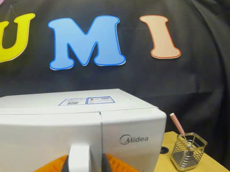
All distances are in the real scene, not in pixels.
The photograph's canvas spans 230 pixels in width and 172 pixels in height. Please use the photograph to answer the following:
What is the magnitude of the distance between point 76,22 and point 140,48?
33.6 centimetres

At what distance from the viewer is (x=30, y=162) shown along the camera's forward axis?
11.9 centimetres

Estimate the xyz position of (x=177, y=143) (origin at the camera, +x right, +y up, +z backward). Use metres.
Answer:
(0.208, -0.194, -0.359)

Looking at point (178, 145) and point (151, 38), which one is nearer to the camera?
point (178, 145)

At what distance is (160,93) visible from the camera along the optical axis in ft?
1.932

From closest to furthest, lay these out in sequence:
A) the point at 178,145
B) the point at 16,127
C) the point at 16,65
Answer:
the point at 16,127, the point at 178,145, the point at 16,65

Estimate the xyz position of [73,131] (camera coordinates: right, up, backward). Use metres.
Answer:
(-0.042, -0.054, -0.129)

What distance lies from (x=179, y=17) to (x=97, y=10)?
1.524ft

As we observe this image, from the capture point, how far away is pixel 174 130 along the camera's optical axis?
58.9cm

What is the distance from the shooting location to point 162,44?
24.29 inches

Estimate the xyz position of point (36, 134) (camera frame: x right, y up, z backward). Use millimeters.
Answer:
(-86, -61, -122)

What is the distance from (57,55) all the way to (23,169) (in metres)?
0.554

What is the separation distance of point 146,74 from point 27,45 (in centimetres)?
58.5

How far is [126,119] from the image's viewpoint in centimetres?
14.0

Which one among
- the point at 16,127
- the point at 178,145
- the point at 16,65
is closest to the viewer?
the point at 16,127

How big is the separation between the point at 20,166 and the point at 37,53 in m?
0.584

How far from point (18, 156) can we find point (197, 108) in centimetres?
69.0

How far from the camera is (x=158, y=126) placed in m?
0.149

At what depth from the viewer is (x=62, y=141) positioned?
12.8cm

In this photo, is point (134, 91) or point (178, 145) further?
point (134, 91)

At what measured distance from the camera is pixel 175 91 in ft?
1.917

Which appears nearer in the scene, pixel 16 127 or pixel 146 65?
pixel 16 127

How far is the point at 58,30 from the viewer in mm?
569
